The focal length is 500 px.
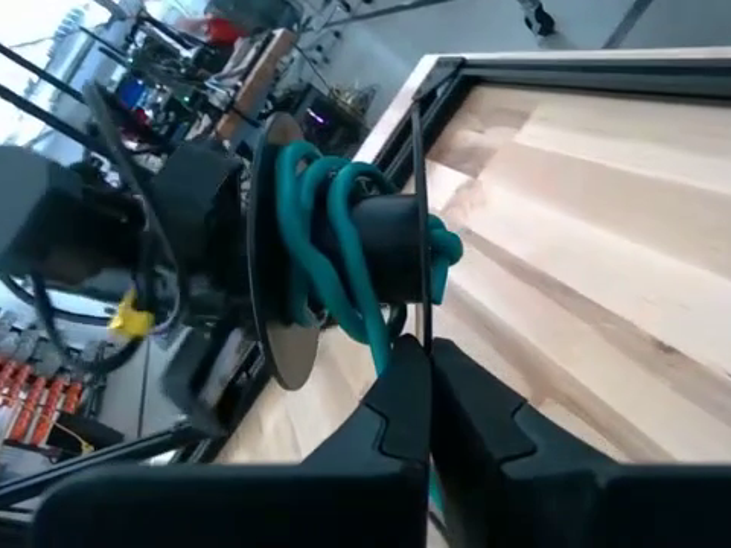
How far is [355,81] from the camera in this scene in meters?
3.58

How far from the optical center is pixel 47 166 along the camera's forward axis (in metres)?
0.25

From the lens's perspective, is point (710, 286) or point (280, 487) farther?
point (710, 286)

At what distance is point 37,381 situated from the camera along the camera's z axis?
14.108ft

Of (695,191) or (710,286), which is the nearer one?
(710,286)

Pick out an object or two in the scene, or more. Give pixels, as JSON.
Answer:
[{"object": "green cord", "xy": [328, 241]}]

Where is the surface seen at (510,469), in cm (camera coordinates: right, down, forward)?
(1.7, 2.3, 5.7)

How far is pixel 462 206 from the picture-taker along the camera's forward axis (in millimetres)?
456

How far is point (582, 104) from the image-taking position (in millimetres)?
388

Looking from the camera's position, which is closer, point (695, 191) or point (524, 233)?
point (695, 191)

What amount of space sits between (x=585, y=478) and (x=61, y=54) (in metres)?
4.83

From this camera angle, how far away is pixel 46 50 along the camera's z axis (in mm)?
3841

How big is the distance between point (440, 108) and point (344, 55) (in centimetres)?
396.3

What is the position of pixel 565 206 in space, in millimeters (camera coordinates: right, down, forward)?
(147, -50, 353)

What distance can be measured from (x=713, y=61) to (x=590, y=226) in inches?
4.74

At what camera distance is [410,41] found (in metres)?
3.09

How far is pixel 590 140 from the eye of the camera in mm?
364

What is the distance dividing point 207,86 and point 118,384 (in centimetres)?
329.7
